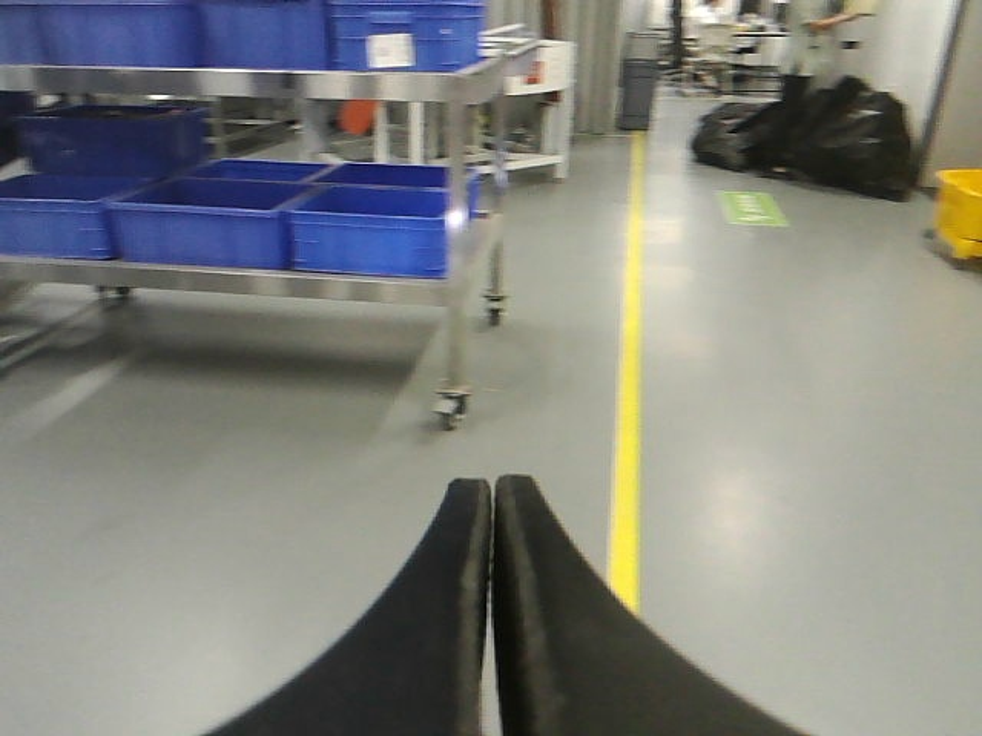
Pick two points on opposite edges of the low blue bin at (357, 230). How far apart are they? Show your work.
Actual span ≈ 41.1 cm
Opposite edges: (291, 227), (445, 234)
Apparent span = √((445 − 291)² + (234 − 227)²) = 154 px
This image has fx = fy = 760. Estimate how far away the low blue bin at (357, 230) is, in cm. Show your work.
Distance = focal length × actual span ÷ apparent span = 760 × 41.1 ÷ 154 = 202.8 cm
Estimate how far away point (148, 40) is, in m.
1.82
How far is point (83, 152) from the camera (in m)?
2.30
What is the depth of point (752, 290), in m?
3.04
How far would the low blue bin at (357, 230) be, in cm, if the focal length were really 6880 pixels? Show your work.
Distance = focal length × actual span ÷ apparent span = 6880 × 41.1 ÷ 154 = 1836.2 cm
